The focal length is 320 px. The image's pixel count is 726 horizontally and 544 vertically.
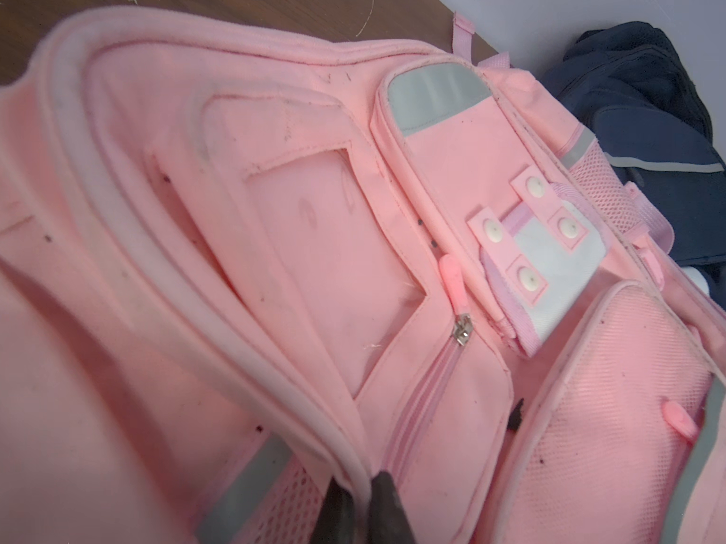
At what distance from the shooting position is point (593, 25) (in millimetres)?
372

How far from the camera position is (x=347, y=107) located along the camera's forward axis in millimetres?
171

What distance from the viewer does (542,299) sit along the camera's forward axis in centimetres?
18.0

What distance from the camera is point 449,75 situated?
0.221 meters

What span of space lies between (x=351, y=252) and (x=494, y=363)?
3.49 inches

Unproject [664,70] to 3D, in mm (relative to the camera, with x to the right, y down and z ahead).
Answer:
(317, -199, 346)

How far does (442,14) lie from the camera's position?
1.174 feet

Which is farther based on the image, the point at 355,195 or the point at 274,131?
the point at 355,195

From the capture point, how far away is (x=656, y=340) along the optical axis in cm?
19.6

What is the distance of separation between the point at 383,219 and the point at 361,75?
0.086m

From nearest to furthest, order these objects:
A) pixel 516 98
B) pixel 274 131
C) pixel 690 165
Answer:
pixel 274 131, pixel 516 98, pixel 690 165

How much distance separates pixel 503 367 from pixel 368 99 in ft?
0.512

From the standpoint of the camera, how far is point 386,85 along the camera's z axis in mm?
185

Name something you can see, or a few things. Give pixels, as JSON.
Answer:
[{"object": "pale piping", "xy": [178, 303]}]

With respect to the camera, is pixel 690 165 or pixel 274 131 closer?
pixel 274 131

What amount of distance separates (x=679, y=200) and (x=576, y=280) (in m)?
0.220

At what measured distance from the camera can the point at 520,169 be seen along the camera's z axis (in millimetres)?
219

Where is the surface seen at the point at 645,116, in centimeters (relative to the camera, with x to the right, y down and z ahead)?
(28.2, -14.5, 32.6)
